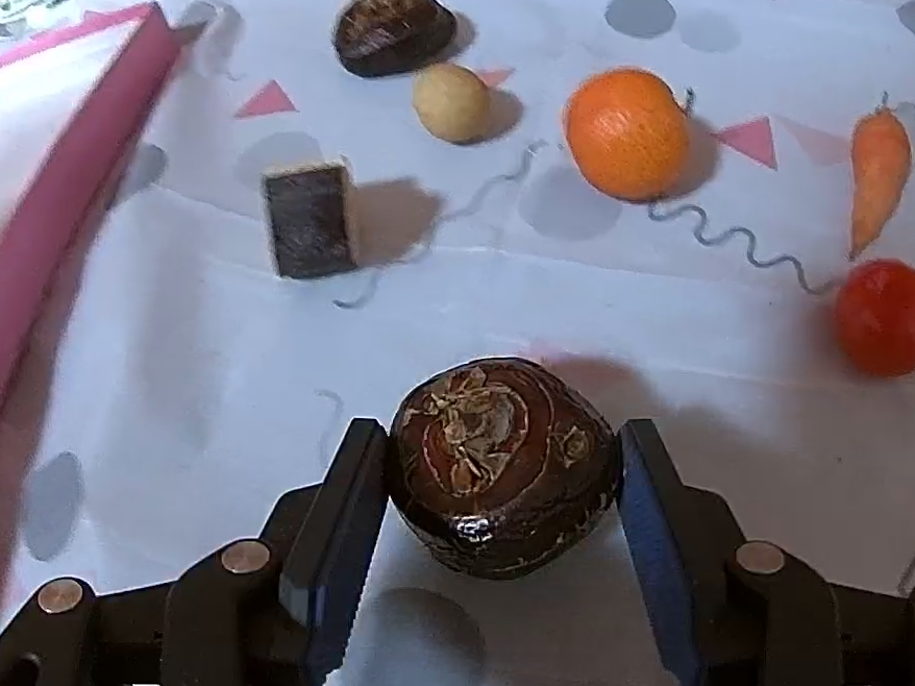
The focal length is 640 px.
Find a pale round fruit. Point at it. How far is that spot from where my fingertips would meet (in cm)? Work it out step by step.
Where the fingertips would meet: at (503, 441), depth ~ 12.9 cm
Pale round fruit: at (452, 101), depth ~ 20.1 cm
Forward = object depth - fingertip depth = 20.1 - 12.9 = 7.2 cm
Right of the fingertips ~ -1.6 cm
Down from the fingertips ~ -8.8 cm
Straight-line distance = sqrt(forward**2 + right**2 + down**2) = sqrt(7.2**2 + (-1.6)**2 + (-8.8)**2) = 11.5 cm
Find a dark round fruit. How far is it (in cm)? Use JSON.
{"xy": [504, 469], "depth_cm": 10.4}
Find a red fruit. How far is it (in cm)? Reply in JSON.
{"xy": [887, 314], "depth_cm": 13.4}
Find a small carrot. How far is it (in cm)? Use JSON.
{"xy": [881, 153], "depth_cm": 17.7}
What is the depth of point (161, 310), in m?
0.171
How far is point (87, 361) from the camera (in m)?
0.159
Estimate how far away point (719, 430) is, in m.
0.141
